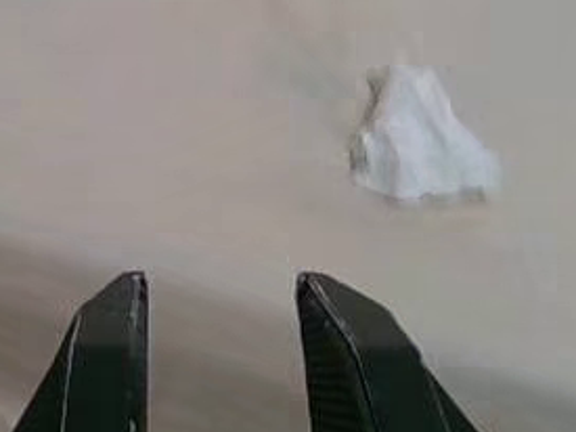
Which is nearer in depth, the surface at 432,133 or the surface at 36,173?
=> the surface at 36,173
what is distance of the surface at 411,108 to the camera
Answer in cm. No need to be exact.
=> 47 cm
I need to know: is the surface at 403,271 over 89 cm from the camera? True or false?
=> false
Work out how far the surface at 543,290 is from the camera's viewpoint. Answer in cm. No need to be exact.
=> 44 cm
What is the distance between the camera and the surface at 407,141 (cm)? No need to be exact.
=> 46 cm
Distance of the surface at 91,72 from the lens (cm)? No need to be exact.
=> 43 cm
